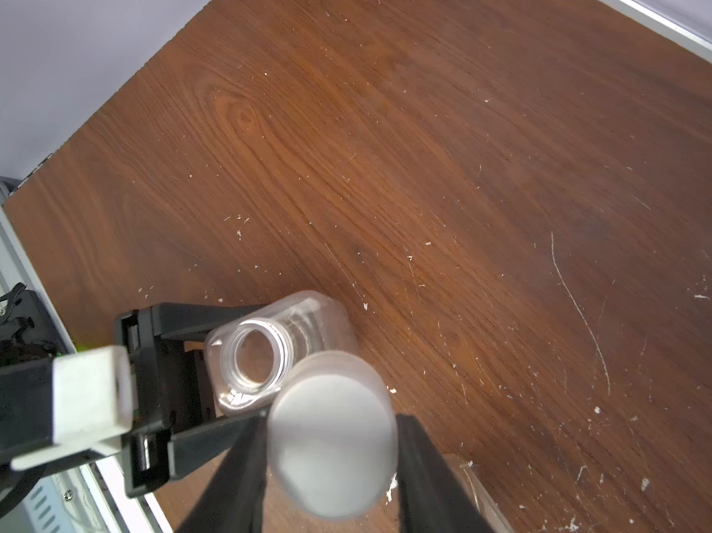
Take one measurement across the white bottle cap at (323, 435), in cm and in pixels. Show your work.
Physical size ≈ 3.6 cm
Edge pixels: (268, 435), (396, 435)
Size in the image = 396 - 268 = 128 px
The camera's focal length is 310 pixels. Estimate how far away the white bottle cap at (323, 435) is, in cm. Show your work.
Depth = focal length · physical size / size in the image = 310 · 3.6 / 128 = 8.7 cm
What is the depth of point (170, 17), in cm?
46.8
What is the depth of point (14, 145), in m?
0.45
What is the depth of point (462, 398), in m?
0.29
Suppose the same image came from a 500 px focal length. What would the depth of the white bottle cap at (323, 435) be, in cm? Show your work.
Depth = focal length · physical size / size in the image = 500 · 3.6 / 128 = 14.1 cm
